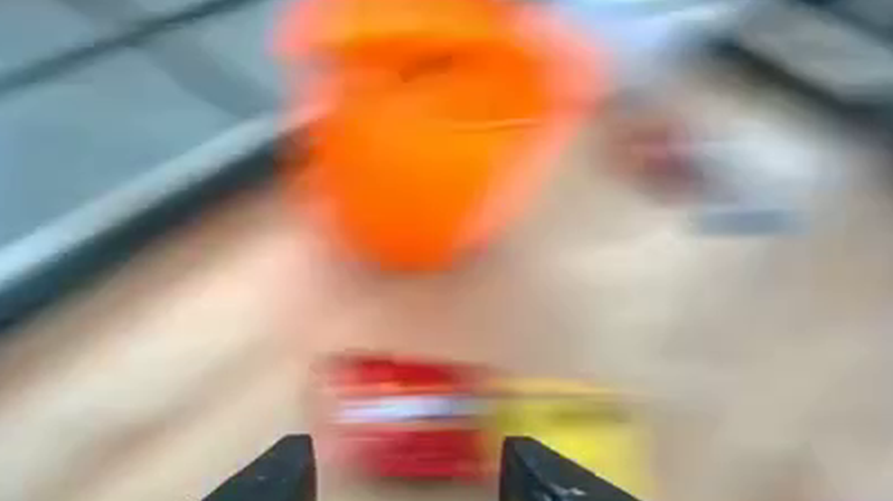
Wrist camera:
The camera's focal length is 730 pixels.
If you rotated the image a half turn, which side of the red packet near [406, 412] would the yellow packet near [576, 417] be on, left or right? Answer: left
Seen from the camera, which direction should I sweep my arm to get from the red packet near [406, 412] over to the yellow packet near [576, 417]: left or right? Answer: right
